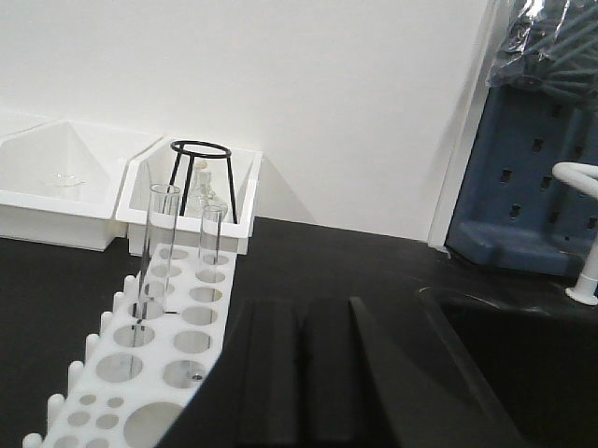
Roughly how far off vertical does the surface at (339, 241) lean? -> 90°
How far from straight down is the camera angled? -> 70°
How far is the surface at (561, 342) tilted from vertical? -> 1°
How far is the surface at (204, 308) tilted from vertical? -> 88°
